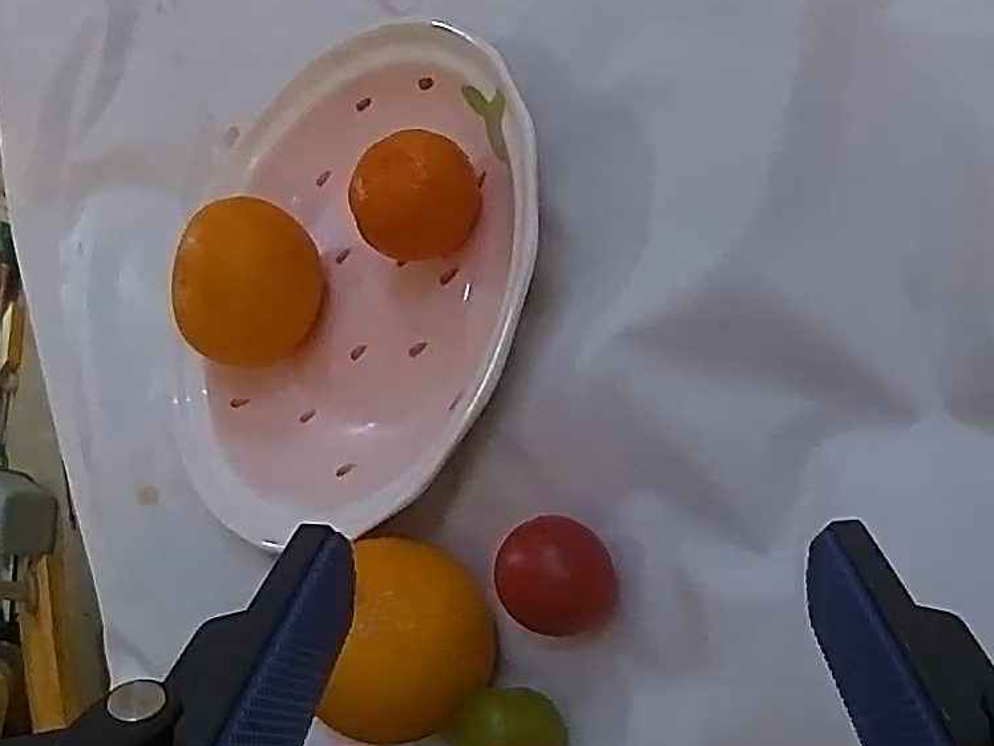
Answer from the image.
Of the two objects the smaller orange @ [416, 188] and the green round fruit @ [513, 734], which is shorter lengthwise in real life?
the green round fruit
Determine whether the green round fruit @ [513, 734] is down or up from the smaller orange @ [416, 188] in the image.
down
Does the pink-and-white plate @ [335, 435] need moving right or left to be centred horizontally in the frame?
right
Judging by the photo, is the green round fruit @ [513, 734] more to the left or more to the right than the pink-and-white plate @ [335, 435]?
right
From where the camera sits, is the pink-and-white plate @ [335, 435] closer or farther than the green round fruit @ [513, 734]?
farther
